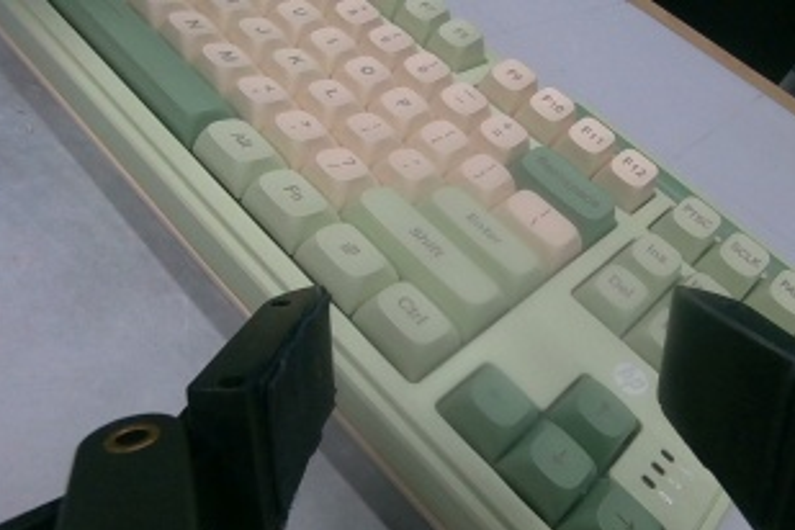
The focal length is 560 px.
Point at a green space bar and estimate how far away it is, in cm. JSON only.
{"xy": [165, 83], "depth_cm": 16.1}
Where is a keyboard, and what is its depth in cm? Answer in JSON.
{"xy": [358, 158], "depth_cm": 17.0}
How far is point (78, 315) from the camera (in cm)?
14.0
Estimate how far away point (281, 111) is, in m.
0.17
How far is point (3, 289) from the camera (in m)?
0.14
